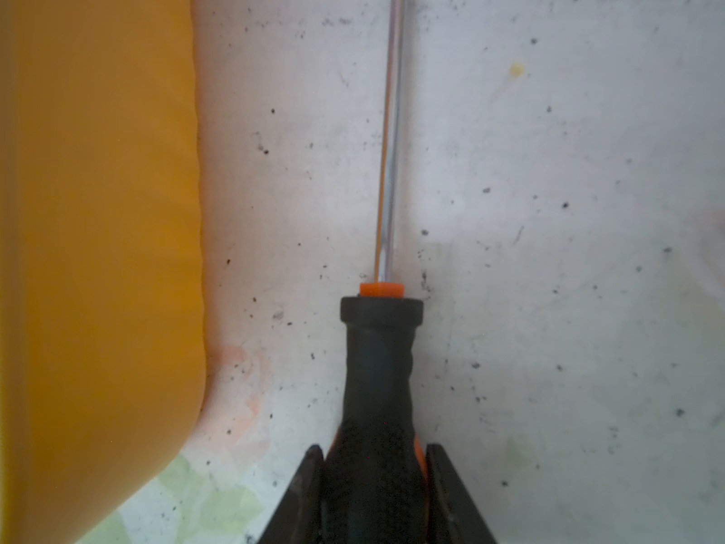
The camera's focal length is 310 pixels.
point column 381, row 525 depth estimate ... 0.071 m
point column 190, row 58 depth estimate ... 0.115 m
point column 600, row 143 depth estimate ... 0.092 m
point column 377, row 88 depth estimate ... 0.107 m
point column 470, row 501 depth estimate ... 0.067 m
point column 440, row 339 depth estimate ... 0.101 m
